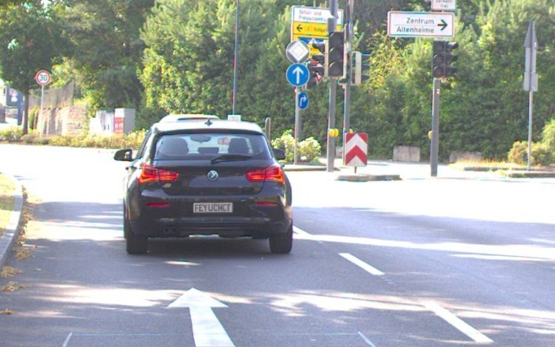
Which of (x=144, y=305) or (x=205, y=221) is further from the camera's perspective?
(x=205, y=221)

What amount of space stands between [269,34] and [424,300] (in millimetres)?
61908

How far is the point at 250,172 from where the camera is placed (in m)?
22.6

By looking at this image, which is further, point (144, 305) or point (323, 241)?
point (323, 241)

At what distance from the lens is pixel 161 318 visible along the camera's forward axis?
16.2 meters

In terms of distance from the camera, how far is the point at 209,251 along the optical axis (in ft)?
78.4

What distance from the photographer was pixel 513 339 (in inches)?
588

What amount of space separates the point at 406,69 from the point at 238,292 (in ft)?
192

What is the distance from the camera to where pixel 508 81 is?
72.6m

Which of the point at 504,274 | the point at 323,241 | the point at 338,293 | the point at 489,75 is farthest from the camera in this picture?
the point at 489,75

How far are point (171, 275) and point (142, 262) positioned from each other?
172 cm

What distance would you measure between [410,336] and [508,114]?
57.6 metres

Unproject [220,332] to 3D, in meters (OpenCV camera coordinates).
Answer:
(-0.39, 1.10, 15.23)

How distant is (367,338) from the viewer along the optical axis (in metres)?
14.8

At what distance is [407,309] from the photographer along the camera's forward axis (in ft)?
55.8

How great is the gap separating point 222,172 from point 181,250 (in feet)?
5.26

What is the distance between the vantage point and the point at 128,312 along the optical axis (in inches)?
663

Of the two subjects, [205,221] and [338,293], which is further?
[205,221]

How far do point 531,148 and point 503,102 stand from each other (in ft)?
37.1

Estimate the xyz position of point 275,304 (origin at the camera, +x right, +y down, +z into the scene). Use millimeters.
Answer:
(-16, 1041, 17560)

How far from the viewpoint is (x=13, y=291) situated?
18.6m

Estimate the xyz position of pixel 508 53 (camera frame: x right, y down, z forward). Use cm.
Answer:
(766, -397, 7230)

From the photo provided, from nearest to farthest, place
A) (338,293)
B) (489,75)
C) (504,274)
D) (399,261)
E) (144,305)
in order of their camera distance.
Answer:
(144,305) → (338,293) → (504,274) → (399,261) → (489,75)
